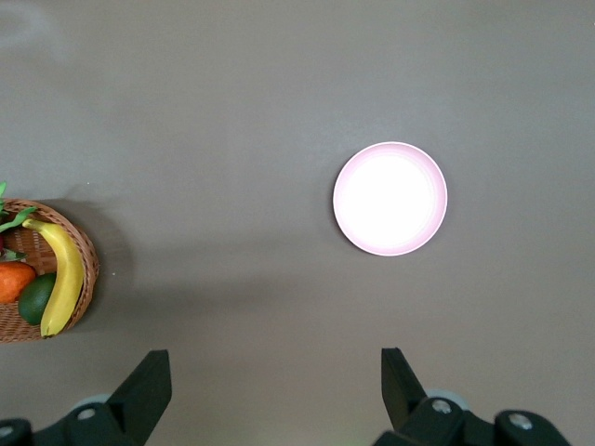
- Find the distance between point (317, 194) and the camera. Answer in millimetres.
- 644 mm.
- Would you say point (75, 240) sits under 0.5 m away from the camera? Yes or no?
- No.
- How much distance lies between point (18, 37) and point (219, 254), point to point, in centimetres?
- 51.4 cm.
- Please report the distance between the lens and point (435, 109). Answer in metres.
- 0.622 m.
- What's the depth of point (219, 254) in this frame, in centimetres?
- 66.0 cm.
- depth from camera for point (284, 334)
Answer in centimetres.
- 67.5 cm.
